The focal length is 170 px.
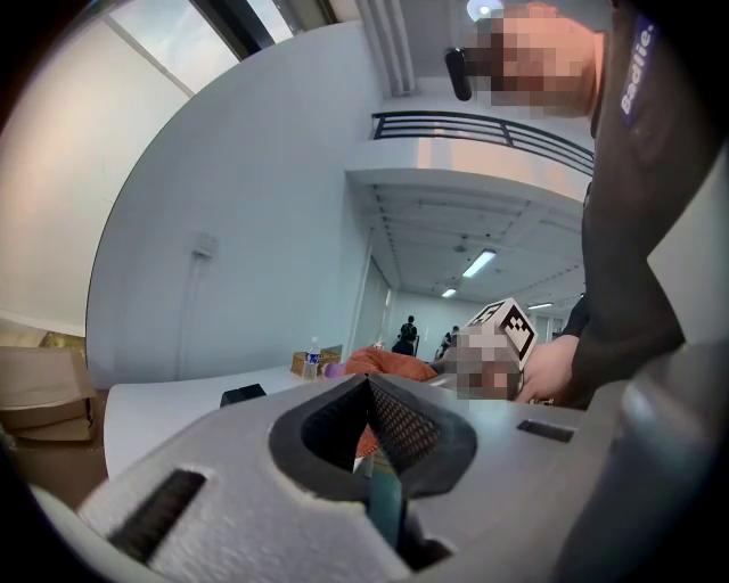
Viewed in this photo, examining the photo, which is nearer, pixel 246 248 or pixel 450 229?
pixel 246 248

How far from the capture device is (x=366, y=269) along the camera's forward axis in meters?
2.444

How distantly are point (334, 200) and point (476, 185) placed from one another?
128.5 cm

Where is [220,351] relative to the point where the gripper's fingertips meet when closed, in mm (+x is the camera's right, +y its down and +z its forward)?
(-655, 219, 497)

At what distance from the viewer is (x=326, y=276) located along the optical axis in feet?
4.891

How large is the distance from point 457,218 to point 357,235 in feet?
4.695

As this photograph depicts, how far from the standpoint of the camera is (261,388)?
0.412 meters

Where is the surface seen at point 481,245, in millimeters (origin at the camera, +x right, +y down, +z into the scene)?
(2006, -781, 2612)

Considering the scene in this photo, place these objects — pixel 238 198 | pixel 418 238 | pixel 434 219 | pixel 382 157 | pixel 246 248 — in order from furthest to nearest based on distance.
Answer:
pixel 418 238, pixel 434 219, pixel 382 157, pixel 246 248, pixel 238 198

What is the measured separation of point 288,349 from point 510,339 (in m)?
1.218

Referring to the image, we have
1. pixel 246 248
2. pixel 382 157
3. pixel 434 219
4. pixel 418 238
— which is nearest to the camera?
pixel 246 248

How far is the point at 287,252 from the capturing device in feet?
3.209

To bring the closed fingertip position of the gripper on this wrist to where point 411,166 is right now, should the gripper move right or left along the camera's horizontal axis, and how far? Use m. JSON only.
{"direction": "right", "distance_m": 0.392}

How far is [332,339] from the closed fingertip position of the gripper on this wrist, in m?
1.758

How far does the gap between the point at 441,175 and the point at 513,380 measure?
1654 mm

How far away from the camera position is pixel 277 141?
2.256ft

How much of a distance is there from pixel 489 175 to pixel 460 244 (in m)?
1.795

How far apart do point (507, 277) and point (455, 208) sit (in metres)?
2.720

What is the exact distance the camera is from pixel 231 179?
0.538m

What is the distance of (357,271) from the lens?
7.448 ft

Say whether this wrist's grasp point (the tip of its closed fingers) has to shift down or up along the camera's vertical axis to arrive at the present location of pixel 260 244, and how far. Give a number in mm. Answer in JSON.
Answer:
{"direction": "up", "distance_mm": 285}

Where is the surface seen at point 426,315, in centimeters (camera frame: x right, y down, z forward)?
(174.7, 74.3, 475.2)

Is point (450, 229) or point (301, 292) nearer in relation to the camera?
point (301, 292)

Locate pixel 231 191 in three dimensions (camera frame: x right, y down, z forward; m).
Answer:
(-0.563, -0.415, 0.556)

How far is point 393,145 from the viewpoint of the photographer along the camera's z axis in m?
1.346

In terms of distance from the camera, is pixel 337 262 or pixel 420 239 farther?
pixel 420 239

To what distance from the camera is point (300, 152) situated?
86.8 centimetres
